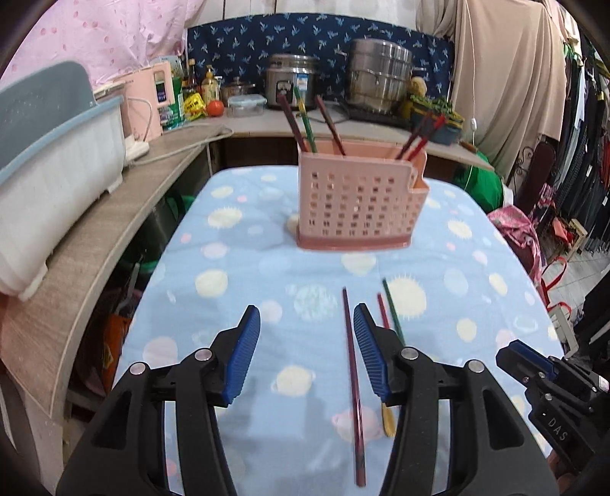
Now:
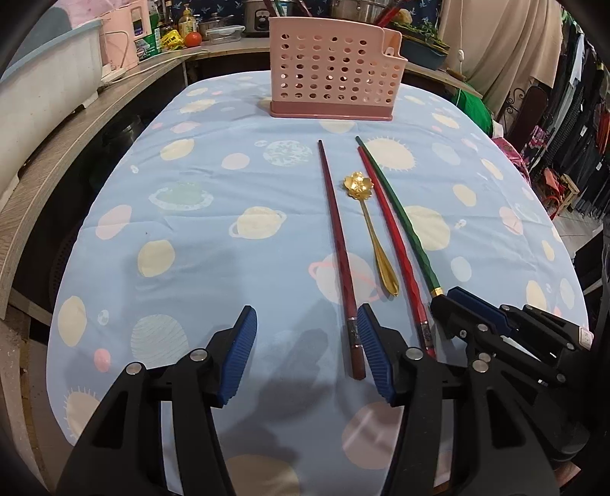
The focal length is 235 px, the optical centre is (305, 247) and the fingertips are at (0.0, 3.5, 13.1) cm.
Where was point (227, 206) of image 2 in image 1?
[267, 362]
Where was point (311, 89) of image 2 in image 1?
[338, 226]
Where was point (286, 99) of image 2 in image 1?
[313, 235]
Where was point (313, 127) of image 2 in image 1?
[338, 269]
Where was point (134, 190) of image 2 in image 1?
[174, 323]
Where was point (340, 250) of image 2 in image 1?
[356, 405]
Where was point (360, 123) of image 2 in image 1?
[380, 259]
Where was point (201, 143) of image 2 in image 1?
[235, 281]
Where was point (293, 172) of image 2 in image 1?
[321, 328]
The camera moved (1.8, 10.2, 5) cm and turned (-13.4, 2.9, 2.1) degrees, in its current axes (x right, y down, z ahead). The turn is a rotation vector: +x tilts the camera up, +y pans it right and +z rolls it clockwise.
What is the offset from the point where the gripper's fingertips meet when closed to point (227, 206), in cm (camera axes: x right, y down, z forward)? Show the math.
In image 1: (267, 362)
Lens distortion: too large to triangulate
Depth by eye ≈ 19.1 cm
Right of the camera ≈ -6.7 cm
Down from the camera ≈ -3.5 cm
Offset = (right, down, depth) − fingertips = (-6.7, -3.5, 19.1) − (0.0, 3.5, 13.1) = (-6.7, -7.0, 6.0) cm
Is that point where the fingertips would close? no
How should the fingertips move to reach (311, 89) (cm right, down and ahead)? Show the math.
In image 1: (338, 226)
Lens distortion: too large to triangulate
Depth by eye ≈ 25.4 cm
Right of the camera ≈ 0.8 cm
Down from the camera ≈ -20.4 cm
Offset = (right, down, depth) − fingertips = (0.8, -20.4, 25.4) − (0.0, 3.5, 13.1) = (0.8, -23.9, 12.3) cm
Is that point where the fingertips would close? no
